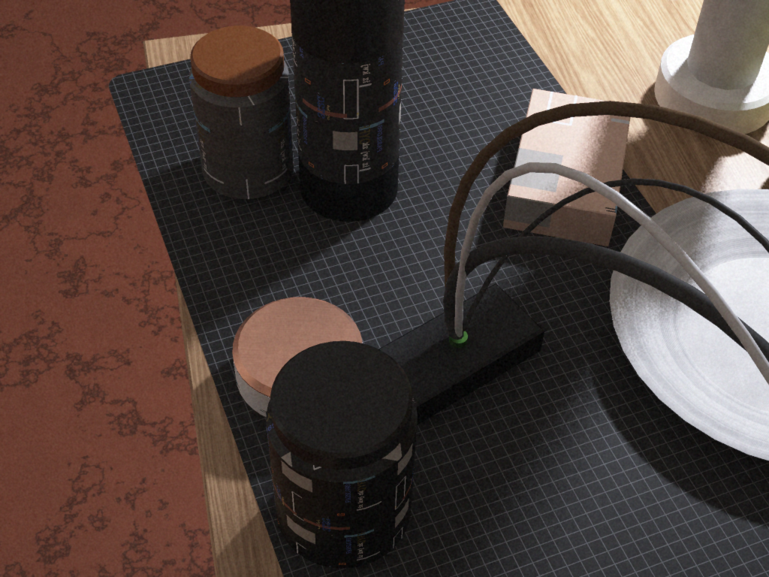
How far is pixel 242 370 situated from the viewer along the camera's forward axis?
72.8 centimetres

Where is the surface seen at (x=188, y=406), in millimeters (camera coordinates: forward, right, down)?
(1710, -294, 177)

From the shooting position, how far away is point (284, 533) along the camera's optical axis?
67.7 centimetres

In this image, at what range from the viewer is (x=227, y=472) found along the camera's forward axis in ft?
2.357

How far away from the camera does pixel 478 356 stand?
0.748 meters

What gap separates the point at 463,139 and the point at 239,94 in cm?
21.1

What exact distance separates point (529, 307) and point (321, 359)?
234 mm

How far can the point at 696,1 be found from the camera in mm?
1049

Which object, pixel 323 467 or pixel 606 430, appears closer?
pixel 323 467

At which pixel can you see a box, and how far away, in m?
(576, 150), 0.866 m

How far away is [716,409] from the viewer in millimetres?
741

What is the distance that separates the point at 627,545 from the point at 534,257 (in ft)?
0.777

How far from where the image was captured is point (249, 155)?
832 mm

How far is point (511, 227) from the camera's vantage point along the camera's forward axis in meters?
0.856

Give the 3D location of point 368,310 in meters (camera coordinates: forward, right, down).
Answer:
(0.805, -0.011, 0.016)

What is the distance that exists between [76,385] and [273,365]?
108.2 cm

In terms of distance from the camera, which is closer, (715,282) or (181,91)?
(715,282)

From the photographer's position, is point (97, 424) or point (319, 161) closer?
point (319, 161)
